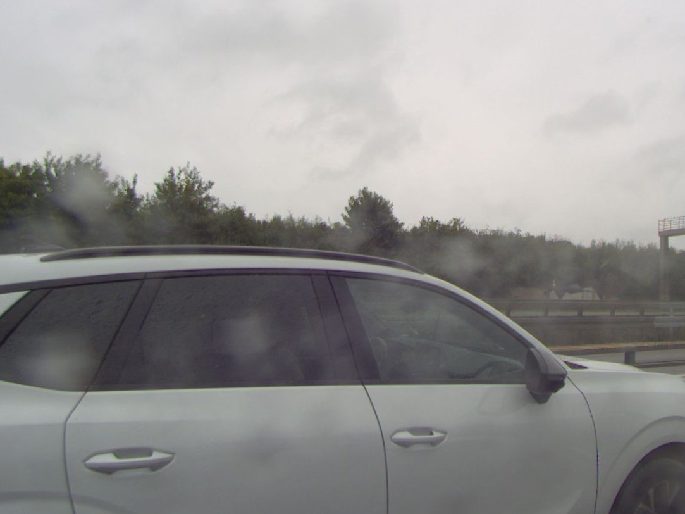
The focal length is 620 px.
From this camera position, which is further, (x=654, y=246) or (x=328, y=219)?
(x=654, y=246)

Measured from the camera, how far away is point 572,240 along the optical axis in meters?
56.0

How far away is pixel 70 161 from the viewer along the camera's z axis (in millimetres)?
35920

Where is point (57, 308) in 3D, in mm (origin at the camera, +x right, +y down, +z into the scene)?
(-865, 153, 1955)

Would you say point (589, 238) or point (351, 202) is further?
point (589, 238)

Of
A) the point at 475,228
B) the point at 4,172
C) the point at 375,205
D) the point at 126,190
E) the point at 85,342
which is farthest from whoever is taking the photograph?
the point at 475,228

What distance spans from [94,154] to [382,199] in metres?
19.1

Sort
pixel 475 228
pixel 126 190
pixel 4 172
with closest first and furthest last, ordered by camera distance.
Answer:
pixel 4 172 → pixel 126 190 → pixel 475 228

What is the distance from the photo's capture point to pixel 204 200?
131 feet

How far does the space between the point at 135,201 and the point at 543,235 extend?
39.0 meters

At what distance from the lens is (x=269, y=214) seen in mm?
47292

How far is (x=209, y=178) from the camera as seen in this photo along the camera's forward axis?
3979 centimetres

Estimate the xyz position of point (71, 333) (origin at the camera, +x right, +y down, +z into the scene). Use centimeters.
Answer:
(-81, 22, 193)

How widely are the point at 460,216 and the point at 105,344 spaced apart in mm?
47750

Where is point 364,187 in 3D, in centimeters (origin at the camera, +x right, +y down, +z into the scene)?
(162, -480, 4502)

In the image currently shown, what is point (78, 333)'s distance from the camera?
6.38ft

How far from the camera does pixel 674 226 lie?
53332mm

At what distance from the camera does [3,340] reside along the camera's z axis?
1848mm

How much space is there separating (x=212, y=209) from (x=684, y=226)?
39770 millimetres

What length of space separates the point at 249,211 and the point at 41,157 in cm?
1450

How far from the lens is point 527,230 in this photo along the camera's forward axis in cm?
5942

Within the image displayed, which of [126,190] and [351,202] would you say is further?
[351,202]

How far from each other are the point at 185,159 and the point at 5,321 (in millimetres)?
39529
